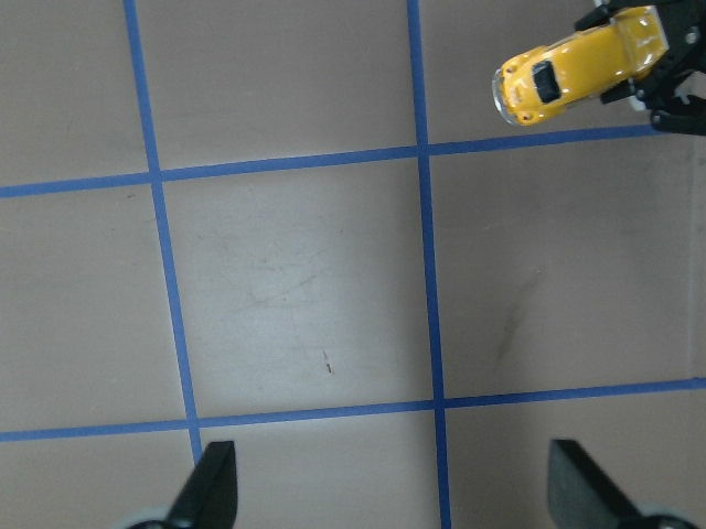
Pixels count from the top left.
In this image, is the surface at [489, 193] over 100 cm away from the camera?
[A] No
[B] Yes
[A] No
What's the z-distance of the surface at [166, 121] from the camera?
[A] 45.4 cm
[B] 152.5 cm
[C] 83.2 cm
[A] 45.4 cm
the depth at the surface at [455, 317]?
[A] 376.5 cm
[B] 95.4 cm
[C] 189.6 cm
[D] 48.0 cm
[D] 48.0 cm
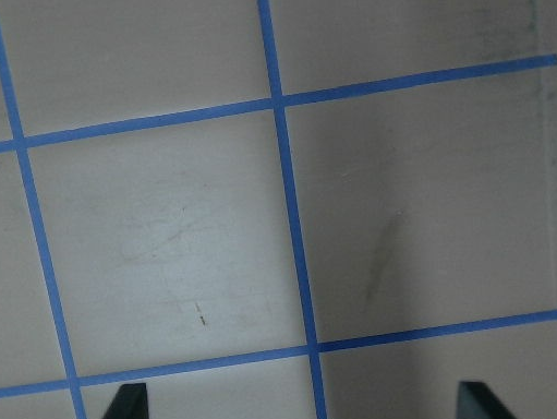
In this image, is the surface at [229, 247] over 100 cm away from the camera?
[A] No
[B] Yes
[A] No
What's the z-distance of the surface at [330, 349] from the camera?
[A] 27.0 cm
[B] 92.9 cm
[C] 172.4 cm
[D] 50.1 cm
[D] 50.1 cm
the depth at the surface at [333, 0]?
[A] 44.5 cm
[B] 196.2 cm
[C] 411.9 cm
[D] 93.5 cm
[A] 44.5 cm
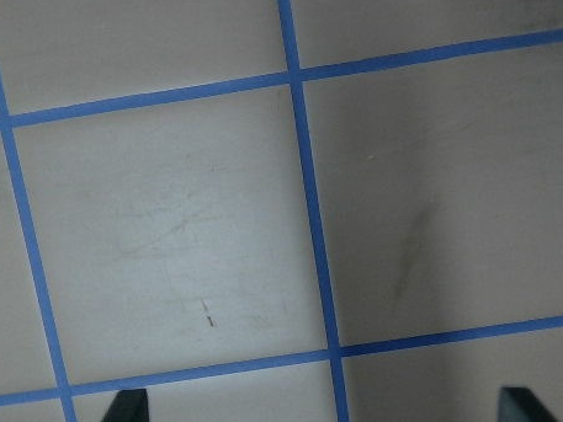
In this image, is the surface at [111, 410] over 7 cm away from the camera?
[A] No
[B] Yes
[B] Yes
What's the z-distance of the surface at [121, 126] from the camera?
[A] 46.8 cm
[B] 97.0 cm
[A] 46.8 cm
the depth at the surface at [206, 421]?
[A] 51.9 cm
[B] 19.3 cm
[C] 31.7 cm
[A] 51.9 cm
